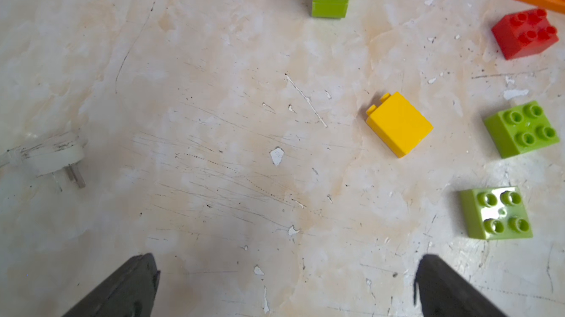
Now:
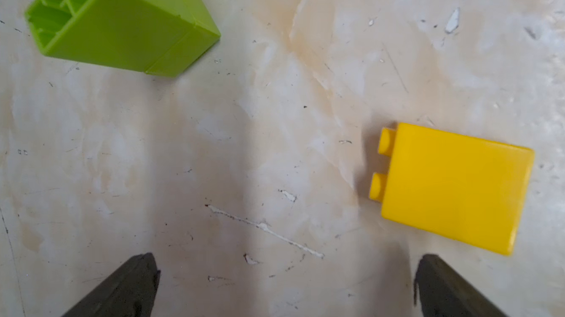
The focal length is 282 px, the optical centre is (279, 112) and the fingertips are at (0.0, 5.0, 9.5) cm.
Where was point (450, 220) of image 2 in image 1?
[394, 133]
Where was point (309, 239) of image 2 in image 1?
[325, 116]
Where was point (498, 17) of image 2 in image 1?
[447, 90]
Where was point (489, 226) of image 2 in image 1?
[406, 142]
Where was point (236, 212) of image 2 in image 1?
[298, 86]
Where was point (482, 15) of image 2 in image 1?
[442, 86]
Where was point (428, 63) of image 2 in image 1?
[415, 87]
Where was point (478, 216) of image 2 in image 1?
[403, 136]
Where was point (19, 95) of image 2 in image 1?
out of view
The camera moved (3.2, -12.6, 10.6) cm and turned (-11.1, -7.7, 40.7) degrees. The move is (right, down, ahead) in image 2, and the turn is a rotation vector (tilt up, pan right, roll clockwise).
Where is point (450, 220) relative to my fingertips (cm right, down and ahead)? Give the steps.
Same point in image 1: (394, 133)
Lens distortion: small
With the camera's turn undone = (394, 133) rotated by (11.1, 7.7, -40.7) degrees = (407, -20)
Shift in y = -20 - 220 = -240 px
Pixels from centre = -20 - 112 = -132 px
Depth = (focal length * move down - pixels from centre * move ahead) / shift = (282 * (-12.6) - (-132) * 10.6) / (-240) = (-3553.2 - (-1399.2)) / (-240) = -2154 / (-240) = 9.0 cm
Right of the camera ~ 5.4 cm
Down from the camera ~ 3.2 cm
From the fingertips = (right, down, depth) - fingertips = (5.4, 3.2, 9.0) - (0.0, 5.0, 9.5) = (5.4, -1.8, -0.5) cm
If I closed now, would that point be between the fingertips? no
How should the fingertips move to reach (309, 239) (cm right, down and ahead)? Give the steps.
Same point in image 1: (325, 116)
Lens distortion: small
With the camera's turn undone = (325, 116) rotated by (11.1, 7.7, -40.7) degrees = (335, 18)
Shift in y = 18 - 239 = -221 px
Pixels from centre = 18 - 112 = -94 px
Depth = (focal length * move down - pixels from centre * move ahead) / shift = (282 * (-12.6) - (-94) * 10.6) / (-221) = (-3553.2 - (-996.4)) / (-221) = -2556.8 / (-221) = 11.6 cm
Right of the camera ~ 1.2 cm
Down from the camera ~ 4.8 cm
From the fingertips = (right, down, depth) - fingertips = (1.2, 4.8, 11.6) - (0.0, 5.0, 9.5) = (1.2, -0.2, 2.1) cm
If I closed now, would that point be between the fingertips? no
